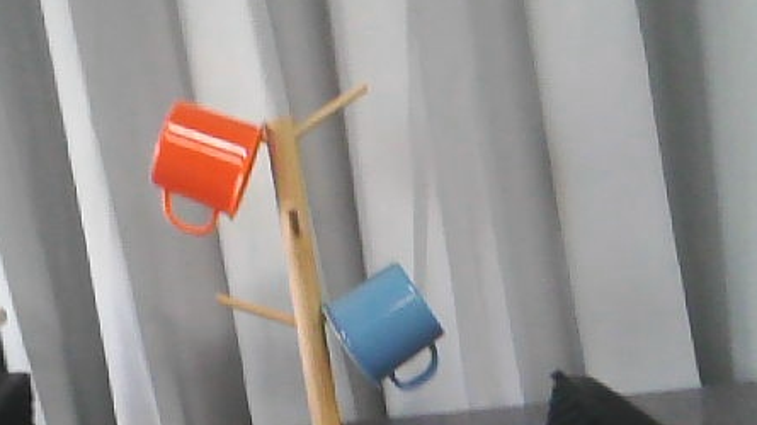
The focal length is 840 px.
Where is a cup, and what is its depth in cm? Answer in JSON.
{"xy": [383, 320], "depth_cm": 61.9}
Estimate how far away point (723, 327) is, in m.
0.769
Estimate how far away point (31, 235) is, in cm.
85.3
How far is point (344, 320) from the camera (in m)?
0.625
